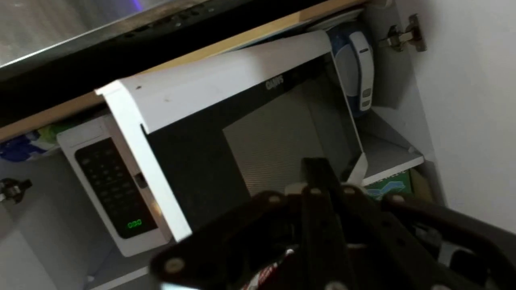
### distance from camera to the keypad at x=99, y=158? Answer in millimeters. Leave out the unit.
551

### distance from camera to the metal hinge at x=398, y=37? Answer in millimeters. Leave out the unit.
543

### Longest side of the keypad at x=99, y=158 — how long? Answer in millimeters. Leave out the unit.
195

